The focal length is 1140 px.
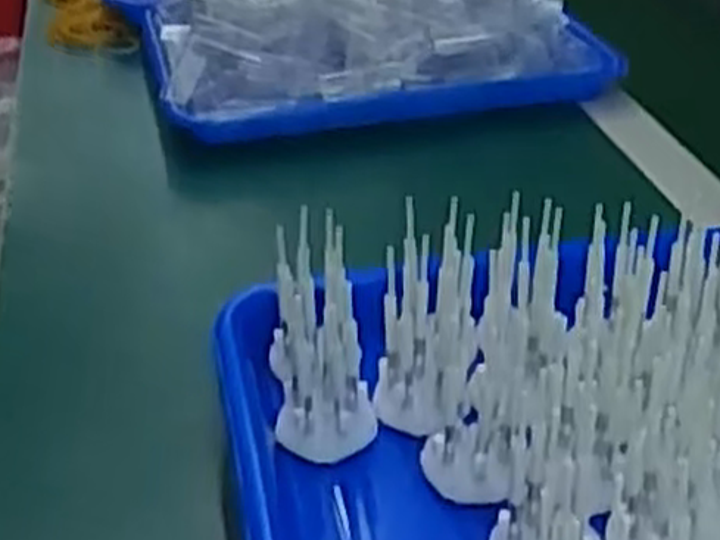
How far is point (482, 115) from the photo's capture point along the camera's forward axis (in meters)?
0.808

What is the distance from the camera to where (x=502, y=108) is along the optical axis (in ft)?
2.654

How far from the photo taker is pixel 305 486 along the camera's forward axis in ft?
1.464

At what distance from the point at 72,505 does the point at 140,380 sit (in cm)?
10.1

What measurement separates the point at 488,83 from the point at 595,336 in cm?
35.1

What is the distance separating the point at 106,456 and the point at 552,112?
0.389 m

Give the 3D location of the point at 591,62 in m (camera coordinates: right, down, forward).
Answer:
(0.171, -0.153, 0.825)

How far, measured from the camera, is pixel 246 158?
2.571 feet

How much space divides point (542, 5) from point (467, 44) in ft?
0.249

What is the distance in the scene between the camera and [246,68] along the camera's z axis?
800mm

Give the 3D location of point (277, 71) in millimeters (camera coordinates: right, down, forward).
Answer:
(-59, -141, 801)

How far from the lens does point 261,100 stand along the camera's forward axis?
0.787 meters

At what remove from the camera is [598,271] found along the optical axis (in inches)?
19.14

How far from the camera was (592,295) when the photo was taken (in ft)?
1.606

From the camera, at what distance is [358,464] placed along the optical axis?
0.451m

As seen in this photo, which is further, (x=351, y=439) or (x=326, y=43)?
(x=326, y=43)

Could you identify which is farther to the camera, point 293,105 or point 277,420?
point 293,105

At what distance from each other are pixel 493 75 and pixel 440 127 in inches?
2.15

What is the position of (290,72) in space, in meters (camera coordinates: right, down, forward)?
(-0.049, -0.140, 0.799)

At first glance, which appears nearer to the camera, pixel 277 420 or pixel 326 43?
pixel 277 420

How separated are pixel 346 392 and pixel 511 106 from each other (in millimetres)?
411
